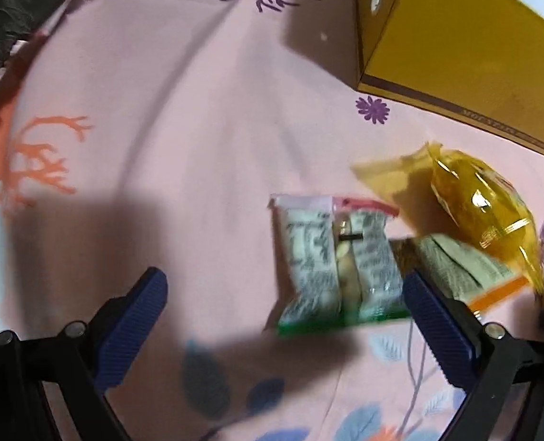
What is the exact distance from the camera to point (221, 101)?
18.2 cm

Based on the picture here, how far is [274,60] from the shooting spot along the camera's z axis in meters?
0.20

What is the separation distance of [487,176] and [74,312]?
0.25m

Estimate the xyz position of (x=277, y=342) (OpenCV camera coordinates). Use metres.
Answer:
(0.003, 0.065, 0.146)

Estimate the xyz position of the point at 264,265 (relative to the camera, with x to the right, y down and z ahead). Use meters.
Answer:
(-0.004, 0.025, 0.157)

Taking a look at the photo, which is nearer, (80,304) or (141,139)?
(80,304)

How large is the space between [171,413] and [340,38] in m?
0.30

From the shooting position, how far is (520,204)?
5.01 inches

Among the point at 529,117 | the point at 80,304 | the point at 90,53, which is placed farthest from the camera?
the point at 90,53

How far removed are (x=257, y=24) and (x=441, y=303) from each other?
0.797ft

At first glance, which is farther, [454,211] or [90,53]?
[90,53]

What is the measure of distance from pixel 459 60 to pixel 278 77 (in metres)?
0.13

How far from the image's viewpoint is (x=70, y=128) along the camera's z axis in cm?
16.6

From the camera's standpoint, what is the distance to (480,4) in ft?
0.31

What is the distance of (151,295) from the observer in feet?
0.33

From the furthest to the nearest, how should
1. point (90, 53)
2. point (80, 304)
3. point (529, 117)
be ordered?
point (90, 53), point (529, 117), point (80, 304)

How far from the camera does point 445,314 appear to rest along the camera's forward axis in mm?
78

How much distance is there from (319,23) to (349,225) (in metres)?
0.19

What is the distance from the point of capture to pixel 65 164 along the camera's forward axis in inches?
6.16

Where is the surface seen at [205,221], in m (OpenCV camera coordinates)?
(-0.037, 0.001, 0.160)

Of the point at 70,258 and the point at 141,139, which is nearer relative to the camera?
the point at 70,258

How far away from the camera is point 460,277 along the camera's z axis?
11.7 centimetres

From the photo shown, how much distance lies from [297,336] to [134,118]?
0.559ft
